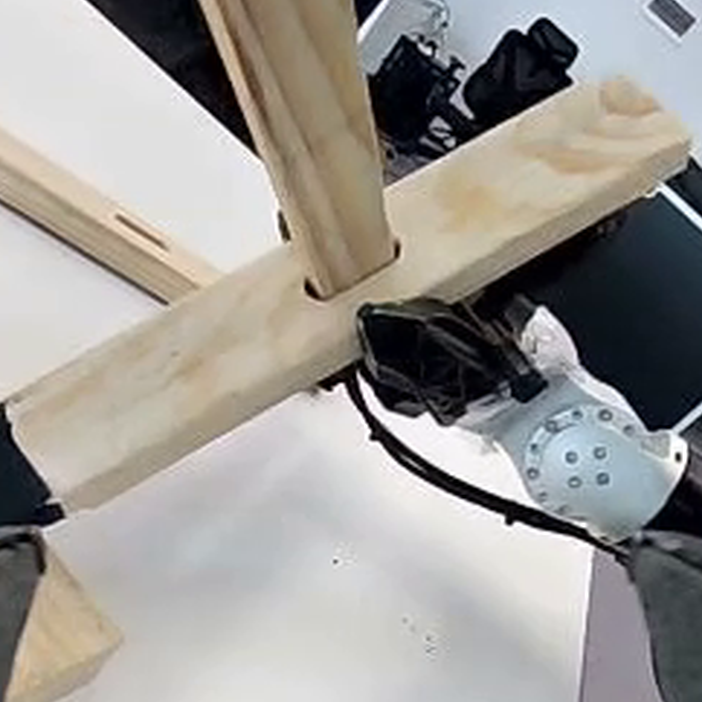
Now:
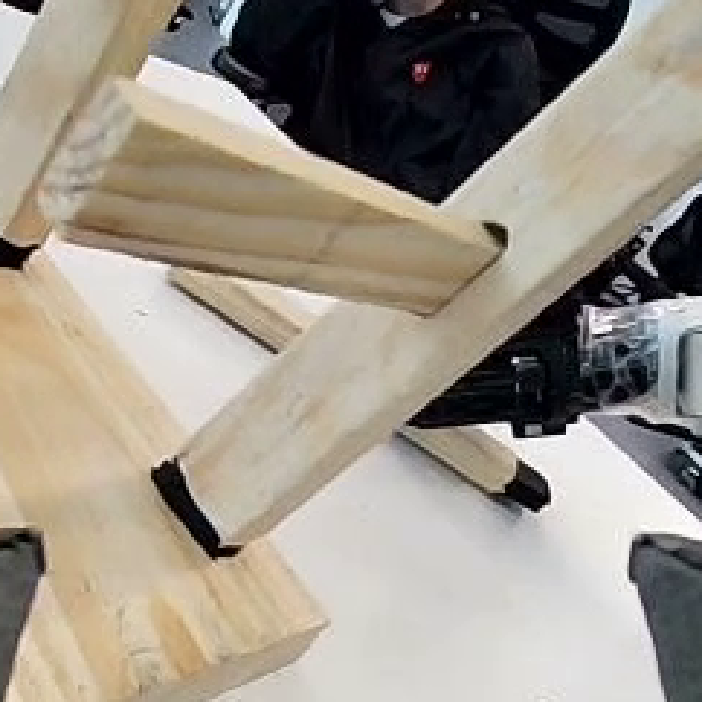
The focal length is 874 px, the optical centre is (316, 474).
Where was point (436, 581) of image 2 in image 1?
[231, 449]
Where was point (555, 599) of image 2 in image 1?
[352, 455]
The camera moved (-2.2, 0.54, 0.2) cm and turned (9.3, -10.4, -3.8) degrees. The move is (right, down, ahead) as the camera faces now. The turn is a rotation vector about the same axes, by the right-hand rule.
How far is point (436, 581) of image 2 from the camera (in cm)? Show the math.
In image 1: (231, 449)
Lens distortion: small
Without the rotation = (231, 449) rotated by (-9.3, 10.4, 3.8) degrees = (387, 591)
Disparity in x = 387 - 436 = -49 px
Pixels from centre = 387 - 316 = 71 px
Depth = (focal length * move right - pixels from centre * move ahead) / disparity = (874 * (-2.2) - 71 * 0.2) / (-49) = (-1922.8 - 14.2) / (-49) = -1937 / (-49) = 39.5 cm
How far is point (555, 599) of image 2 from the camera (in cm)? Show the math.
In image 1: (352, 455)
Lens distortion: small
Without the rotation = (352, 455) rotated by (-9.3, 10.4, 3.8) degrees = (512, 607)
Disparity in x = 512 - 555 = -43 px
Pixels from centre = 512 - 316 = 196 px
Depth = (focal length * move right - pixels from centre * move ahead) / disparity = (874 * (-2.2) - 196 * 0.2) / (-43) = (-1922.8 - 39.2) / (-43) = -1962 / (-43) = 45.6 cm
